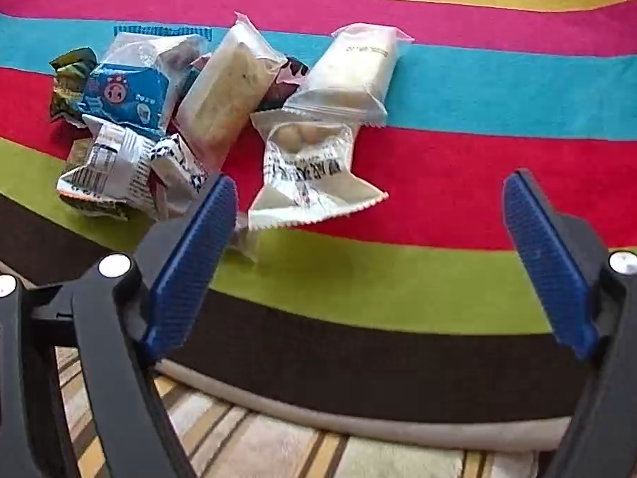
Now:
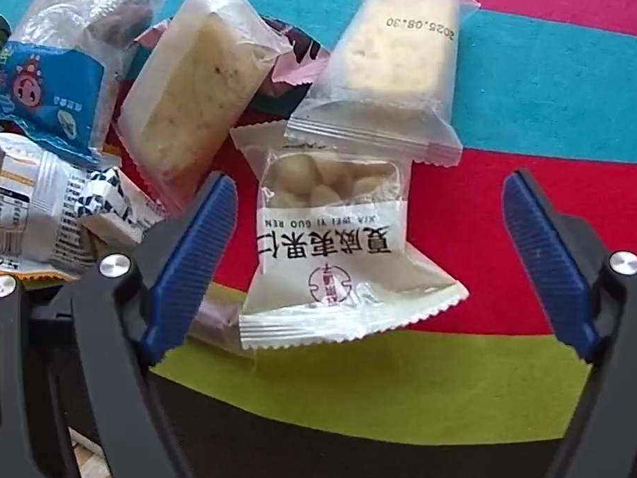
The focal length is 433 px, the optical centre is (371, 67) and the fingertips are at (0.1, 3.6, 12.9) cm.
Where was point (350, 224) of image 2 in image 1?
[319, 159]
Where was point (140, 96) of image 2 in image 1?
[193, 96]
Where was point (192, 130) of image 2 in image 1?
[227, 114]
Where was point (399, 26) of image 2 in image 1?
[354, 51]
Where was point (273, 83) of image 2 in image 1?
[277, 83]
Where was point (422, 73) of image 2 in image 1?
[365, 75]
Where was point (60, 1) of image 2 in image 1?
[135, 41]
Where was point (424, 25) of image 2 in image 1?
[369, 49]
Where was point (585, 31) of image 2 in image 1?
[496, 52]
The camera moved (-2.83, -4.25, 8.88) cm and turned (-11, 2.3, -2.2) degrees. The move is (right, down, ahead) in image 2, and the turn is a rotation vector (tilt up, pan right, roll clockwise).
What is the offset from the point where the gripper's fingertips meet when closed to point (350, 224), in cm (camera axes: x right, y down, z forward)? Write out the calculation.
Match in image 1: (319, 159)
Lens distortion: small
Without the rotation = (319, 159) rotated by (11, -2.3, 2.2) degrees = (301, 72)
Disparity in y = 72 - 224 = -152 px
Pixels from centre = 72 - 67 = 5 px
Depth = (focal length * move down - pixels from centre * move ahead) / disparity = (433 * (-4.25) - 5 * 8.88) / (-152) = (-1840.25 - 44.4) / (-152) = -1884.65 / (-152) = 12.4 cm
Right of the camera: about -0.6 cm
Down from the camera: about 4.7 cm
Offset = (right, down, depth) - fingertips = (-0.6, 4.7, 12.4) - (0.1, 3.6, 12.9) = (-0.7, 1.1, -0.5) cm
Between the fingers? yes
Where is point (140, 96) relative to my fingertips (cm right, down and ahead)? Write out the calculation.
Match in image 1: (193, 96)
Lens distortion: large, but it has little effect on this depth
Without the rotation = (193, 96) rotated by (11, -2.3, 2.2) degrees = (172, 5)
Disparity in y = 5 - 96 = -91 px
Pixels from centre = 5 - 67 = -62 px
Depth = (focal length * move down - pixels from centre * move ahead) / disparity = (433 * (-4.25) - (-62) * 8.88) / (-91) = (-1840.25 - (-550.56)) / (-91) = -1289.69 / (-91) = 14.2 cm
Right of the camera: about -8.5 cm
Down from the camera: about 1.0 cm
Offset = (right, down, depth) - fingertips = (-8.5, 1.0, 14.2) - (0.1, 3.6, 12.9) = (-8.6, -2.6, 1.3) cm
Between the fingers? no
